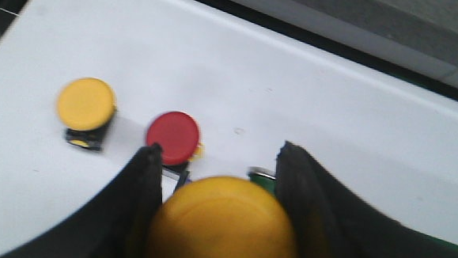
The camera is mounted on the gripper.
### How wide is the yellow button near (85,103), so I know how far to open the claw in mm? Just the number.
37

